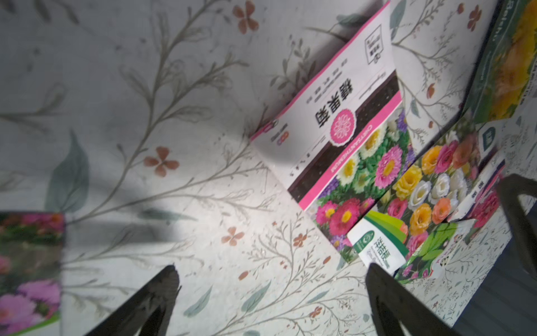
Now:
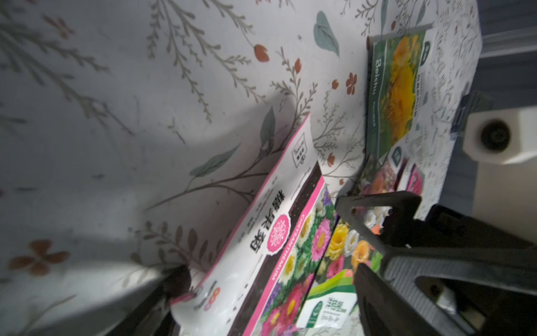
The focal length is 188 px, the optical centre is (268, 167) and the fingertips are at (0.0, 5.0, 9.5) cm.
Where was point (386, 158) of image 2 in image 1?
[477, 132]
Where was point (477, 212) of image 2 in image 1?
out of view
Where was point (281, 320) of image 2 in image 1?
[335, 221]
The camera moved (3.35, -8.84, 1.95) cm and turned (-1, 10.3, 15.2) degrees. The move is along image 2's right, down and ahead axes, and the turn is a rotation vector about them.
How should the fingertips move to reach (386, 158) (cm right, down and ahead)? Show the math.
Match in image 1: (477, 132)
Lens distortion: small
With the camera's turn undone = (477, 132) rotated by (1, -10.3, -15.2) degrees = (401, 92)
Parallax in y = 92 - 158 = -66 px
Pixels from centre = 92 - 167 = -75 px
Depth = (focal length * move down - pixels from centre * move ahead) / parallax = (188 * (-8.84) - (-75) * 1.95) / (-66) = (-1661.92 - (-146.25)) / (-66) = -1515.67 / (-66) = 23.0 cm
Right of the camera = (x - centre x) * depth / focal length = (386 - 268) * 23.0 / 188 = 14.4 cm
Down from the camera = (y - centre y) * depth / focal length = (158 - 167) * 23.0 / 188 = -1.1 cm
From the fingertips = (right, down, depth) - fingertips = (14.4, -1.1, 23.0) - (0.0, 5.0, 9.5) = (14.4, -6.1, 13.5) cm
Is that point where the fingertips would close? no
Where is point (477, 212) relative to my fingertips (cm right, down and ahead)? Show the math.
Match in image 1: out of view, so can't triangulate
Depth by eye ≈ 13.4 cm
Right of the camera ≈ 14.9 cm
Down from the camera ≈ 3.0 cm
From the fingertips = (right, down, depth) - fingertips = (14.9, 3.0, 13.4) - (0.0, 5.0, 9.5) = (14.9, -2.0, 3.9) cm
Is that point where the fingertips would close? no
